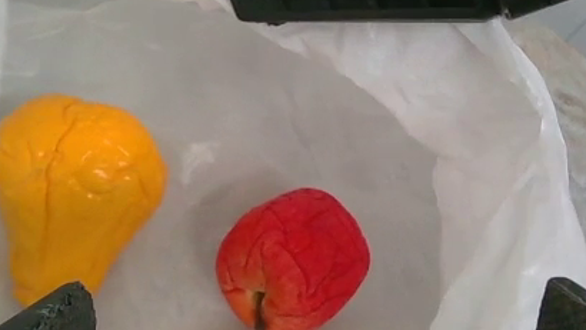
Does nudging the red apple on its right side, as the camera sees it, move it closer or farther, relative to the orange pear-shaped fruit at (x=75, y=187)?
closer

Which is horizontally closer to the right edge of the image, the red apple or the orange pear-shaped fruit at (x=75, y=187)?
the red apple

